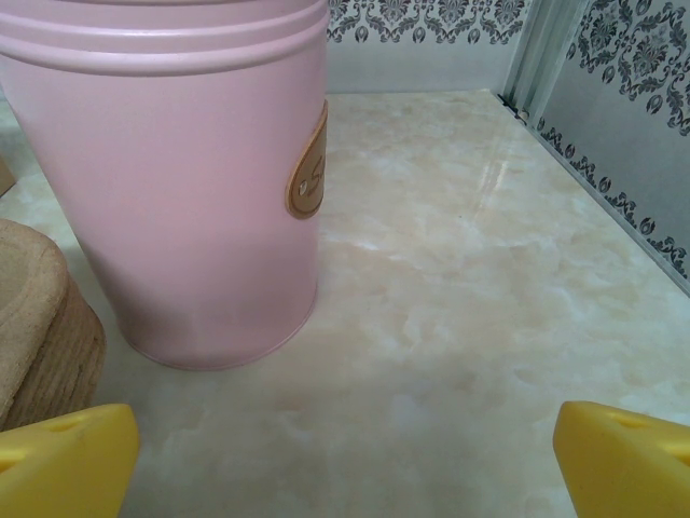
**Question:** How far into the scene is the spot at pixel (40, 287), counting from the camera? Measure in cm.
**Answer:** 12.5

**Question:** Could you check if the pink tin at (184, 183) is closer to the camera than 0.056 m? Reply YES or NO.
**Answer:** NO.

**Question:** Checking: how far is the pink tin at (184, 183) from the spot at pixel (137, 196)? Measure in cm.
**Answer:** 1.6

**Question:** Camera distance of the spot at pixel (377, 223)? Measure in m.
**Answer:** 0.277

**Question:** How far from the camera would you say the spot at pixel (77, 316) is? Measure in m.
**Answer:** 0.130

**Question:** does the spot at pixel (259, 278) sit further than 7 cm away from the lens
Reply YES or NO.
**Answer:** YES.

